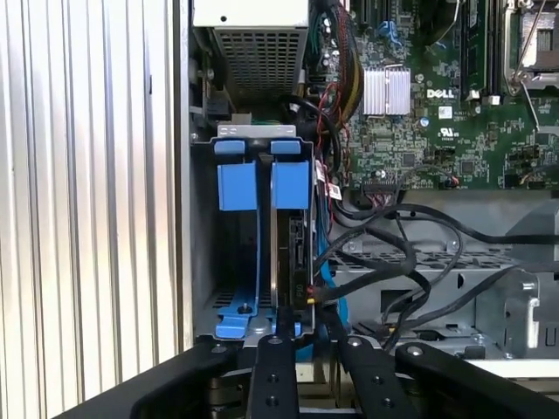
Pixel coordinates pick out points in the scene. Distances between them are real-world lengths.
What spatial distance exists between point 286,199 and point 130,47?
267 millimetres

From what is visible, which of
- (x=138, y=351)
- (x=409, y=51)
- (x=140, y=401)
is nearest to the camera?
(x=140, y=401)

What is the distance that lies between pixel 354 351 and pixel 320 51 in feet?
0.915

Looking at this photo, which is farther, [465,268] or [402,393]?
[465,268]

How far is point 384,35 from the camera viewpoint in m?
0.324

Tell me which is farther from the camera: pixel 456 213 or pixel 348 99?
pixel 456 213

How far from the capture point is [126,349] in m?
0.351

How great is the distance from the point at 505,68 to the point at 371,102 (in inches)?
5.32

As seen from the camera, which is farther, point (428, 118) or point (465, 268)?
point (428, 118)

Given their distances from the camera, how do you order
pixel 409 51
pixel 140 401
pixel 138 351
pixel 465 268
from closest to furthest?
pixel 140 401 < pixel 465 268 < pixel 409 51 < pixel 138 351

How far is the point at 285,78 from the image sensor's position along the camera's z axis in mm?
263

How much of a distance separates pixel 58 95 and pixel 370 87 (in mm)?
307

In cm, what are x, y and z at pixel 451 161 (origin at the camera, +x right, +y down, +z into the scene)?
(16.8, -5.1, 33.6)

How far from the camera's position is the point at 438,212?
13.56 inches

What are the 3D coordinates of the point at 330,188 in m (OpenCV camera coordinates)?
(0.043, -0.021, 0.286)

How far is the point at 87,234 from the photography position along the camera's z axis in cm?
34.7

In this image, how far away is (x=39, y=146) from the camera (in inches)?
13.48

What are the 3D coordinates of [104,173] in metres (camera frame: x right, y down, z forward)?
(-0.176, -0.041, 0.347)

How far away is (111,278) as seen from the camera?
35.0cm

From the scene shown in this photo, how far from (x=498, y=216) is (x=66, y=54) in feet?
1.524

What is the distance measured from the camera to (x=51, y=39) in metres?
0.340

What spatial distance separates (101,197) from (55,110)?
98 millimetres

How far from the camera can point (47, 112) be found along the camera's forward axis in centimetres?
34.2
